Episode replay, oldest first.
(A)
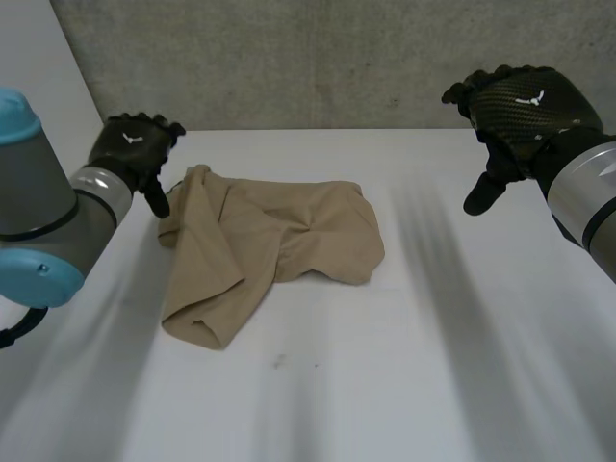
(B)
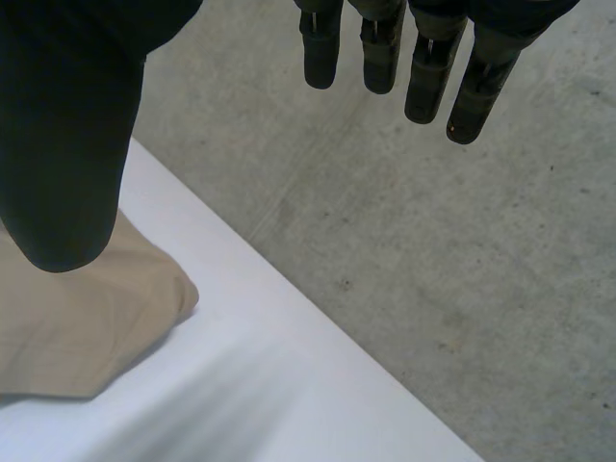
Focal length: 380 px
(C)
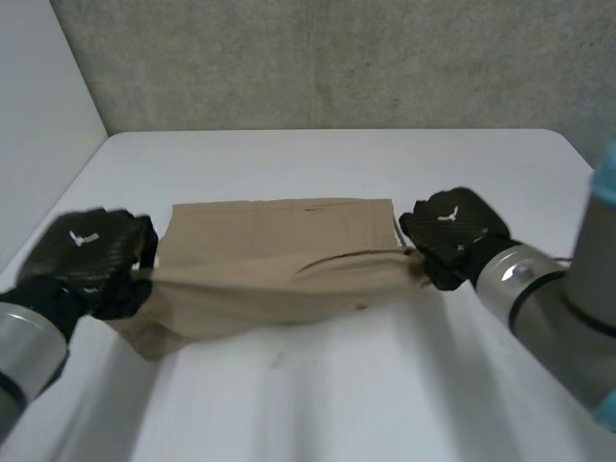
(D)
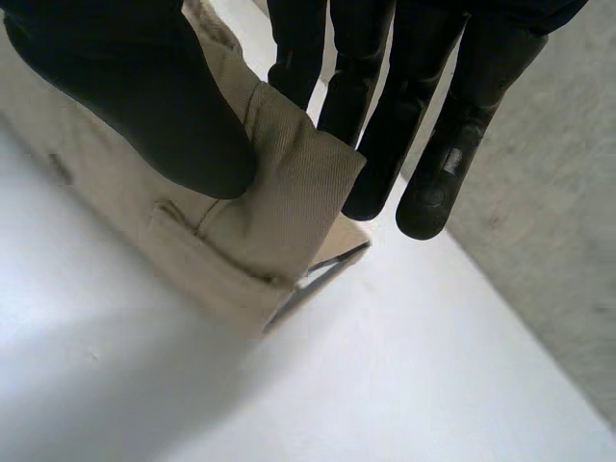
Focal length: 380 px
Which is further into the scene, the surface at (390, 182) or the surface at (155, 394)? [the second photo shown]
My answer is the surface at (390, 182).
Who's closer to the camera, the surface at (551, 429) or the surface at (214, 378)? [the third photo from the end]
The surface at (214, 378), it seems.
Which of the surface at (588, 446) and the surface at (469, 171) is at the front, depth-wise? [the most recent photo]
The surface at (588, 446), it seems.
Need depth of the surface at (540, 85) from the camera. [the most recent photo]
Around 58.0 centimetres.
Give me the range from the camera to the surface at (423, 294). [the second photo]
About 67.5 centimetres.
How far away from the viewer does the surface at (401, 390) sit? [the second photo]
Roughly 67.8 centimetres.
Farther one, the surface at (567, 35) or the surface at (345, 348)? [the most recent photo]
It would be the surface at (567, 35).
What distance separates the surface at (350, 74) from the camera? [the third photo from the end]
Depth: 68.9 centimetres.
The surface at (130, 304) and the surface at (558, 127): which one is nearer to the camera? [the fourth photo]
The surface at (130, 304), it seems.
